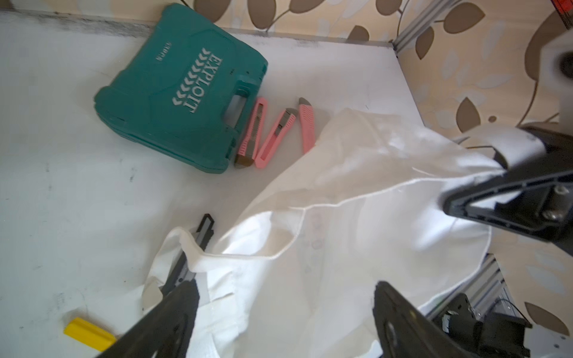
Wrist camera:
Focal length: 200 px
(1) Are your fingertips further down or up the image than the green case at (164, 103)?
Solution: Down.
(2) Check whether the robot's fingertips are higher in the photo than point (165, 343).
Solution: Yes.
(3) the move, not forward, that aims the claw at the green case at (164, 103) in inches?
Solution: 7.2 in left; 1.8 in up.
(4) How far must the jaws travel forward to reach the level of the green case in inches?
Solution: 10.0 in.
